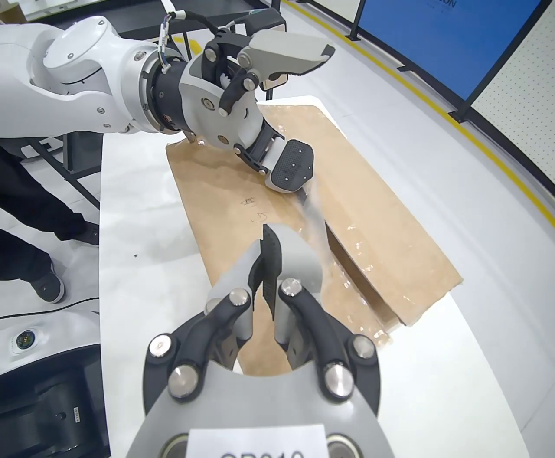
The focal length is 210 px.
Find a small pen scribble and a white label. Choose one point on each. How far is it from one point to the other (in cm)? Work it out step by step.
Small pen scribble: at (251, 201), depth: about 23.1 cm
White label: at (260, 443), depth: about 4.9 cm
Offset in the image plane: about 8.4 cm
Depth offset = 23.1 - 4.9 = 18.2 cm
Distance = sqrt(offset in the image plane^2 + depth offset^2) = sqrt(8.4^2 + 18.2^2) = 20.0 cm
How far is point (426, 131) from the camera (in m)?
1.54
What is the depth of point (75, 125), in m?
0.20
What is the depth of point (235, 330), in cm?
7.9
